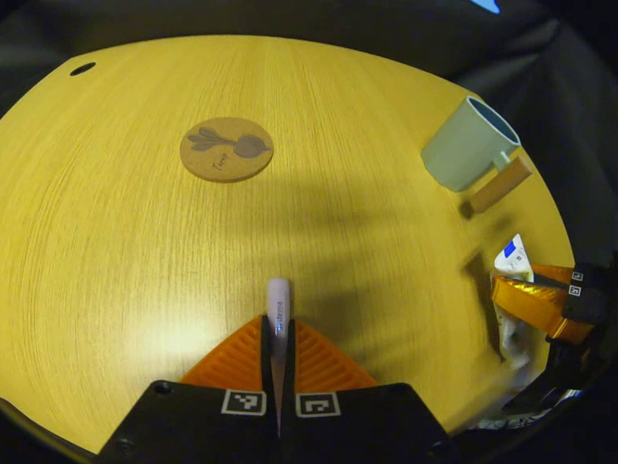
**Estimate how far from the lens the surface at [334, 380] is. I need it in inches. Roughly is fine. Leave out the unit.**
4

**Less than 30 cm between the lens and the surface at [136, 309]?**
Yes

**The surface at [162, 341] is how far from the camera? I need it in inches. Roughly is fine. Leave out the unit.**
5

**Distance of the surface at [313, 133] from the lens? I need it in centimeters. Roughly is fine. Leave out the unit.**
23

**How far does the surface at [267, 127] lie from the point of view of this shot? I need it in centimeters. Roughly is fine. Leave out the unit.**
22

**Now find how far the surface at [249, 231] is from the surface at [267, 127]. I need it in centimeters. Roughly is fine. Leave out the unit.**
12

